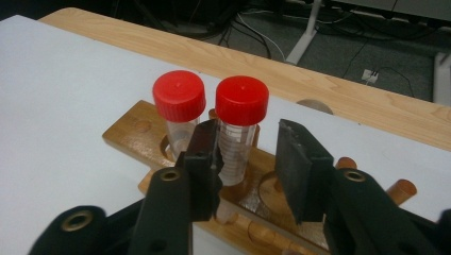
- Not the length, the width: how wide is the red cap seen at <179, 92>? A rough figure will do. Tell me briefly.
- roughly 0.02 m
- Please tell me the depth of the red cap seen at <179, 92> as seen from the camera. A rough figure will do. Tell me briefly.
- It's 0.09 m away.
